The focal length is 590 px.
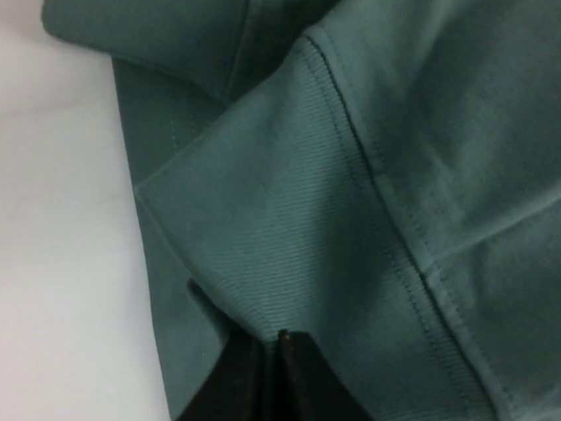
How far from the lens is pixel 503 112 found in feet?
0.53

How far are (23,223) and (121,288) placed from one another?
3.8cm

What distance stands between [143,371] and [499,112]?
0.470 ft

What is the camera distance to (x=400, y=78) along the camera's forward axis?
0.17 meters

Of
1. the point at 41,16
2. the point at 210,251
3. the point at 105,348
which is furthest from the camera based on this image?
the point at 105,348

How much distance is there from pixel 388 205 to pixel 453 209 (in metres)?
0.02

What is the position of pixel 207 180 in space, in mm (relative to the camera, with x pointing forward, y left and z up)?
(141, 17, 7)

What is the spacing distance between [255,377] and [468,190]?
9.4 cm

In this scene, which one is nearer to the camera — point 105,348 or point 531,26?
point 531,26

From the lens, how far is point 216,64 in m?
0.17

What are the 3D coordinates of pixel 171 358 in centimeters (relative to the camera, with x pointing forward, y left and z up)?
(20.6, 3.8, -5.2)

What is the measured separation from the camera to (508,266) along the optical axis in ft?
0.56

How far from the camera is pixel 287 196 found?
14.6 centimetres

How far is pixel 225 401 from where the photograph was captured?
0.09 metres

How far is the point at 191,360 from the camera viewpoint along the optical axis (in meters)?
0.21

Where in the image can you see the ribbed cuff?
[294, 232]

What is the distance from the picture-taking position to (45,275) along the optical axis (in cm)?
19.5

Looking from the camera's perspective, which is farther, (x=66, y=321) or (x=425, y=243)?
(x=66, y=321)
